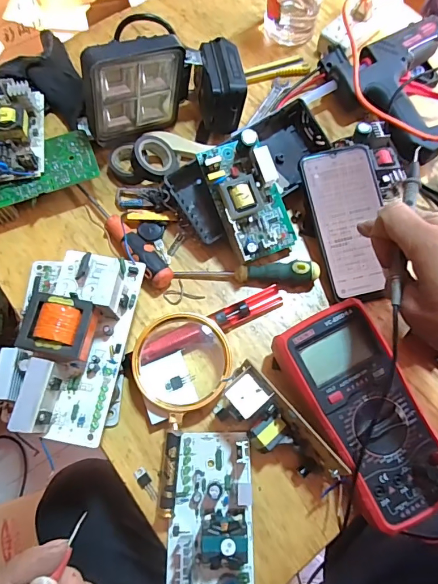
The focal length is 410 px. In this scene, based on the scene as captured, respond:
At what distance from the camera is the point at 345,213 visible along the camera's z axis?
429 mm

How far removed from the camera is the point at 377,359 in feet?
1.17

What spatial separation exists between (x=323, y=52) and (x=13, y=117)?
388mm

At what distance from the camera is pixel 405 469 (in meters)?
0.34

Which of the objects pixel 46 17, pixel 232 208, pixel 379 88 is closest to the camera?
pixel 232 208

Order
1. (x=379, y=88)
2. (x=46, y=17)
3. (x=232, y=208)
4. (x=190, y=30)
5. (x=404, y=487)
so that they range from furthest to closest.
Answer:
(x=46, y=17) > (x=190, y=30) > (x=379, y=88) > (x=232, y=208) > (x=404, y=487)

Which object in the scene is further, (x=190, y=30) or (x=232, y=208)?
(x=190, y=30)

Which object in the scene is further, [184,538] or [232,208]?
[232,208]

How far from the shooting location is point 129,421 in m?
0.39

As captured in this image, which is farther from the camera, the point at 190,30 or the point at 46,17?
the point at 46,17

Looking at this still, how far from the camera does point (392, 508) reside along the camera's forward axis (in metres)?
0.33

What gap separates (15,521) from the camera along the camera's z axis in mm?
643

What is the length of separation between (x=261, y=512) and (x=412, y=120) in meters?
0.45

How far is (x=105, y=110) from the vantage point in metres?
0.45

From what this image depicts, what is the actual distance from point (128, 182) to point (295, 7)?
332 mm

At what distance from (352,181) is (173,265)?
0.21m

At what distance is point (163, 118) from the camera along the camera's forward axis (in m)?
0.49

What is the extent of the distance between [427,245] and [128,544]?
42.0 centimetres

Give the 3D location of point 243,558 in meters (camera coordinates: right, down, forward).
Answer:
(0.019, 0.202, 0.309)

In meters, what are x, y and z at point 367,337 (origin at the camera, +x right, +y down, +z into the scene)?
(0.133, 0.041, 0.364)

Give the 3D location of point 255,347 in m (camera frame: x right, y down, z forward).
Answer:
(0.036, 0.056, 0.411)

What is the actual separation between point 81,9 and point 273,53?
0.71 m

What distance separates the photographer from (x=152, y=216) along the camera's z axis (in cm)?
45.4
